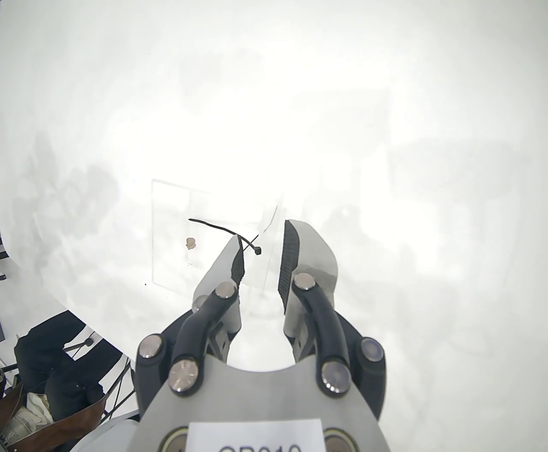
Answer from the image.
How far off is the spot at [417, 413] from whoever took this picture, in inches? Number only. 7.3
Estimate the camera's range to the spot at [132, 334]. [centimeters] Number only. 28.0
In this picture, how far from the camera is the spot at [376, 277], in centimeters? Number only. 17.2
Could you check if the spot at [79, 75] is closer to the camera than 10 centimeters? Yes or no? no
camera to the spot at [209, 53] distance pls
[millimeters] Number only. 169
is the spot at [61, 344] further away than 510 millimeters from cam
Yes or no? yes
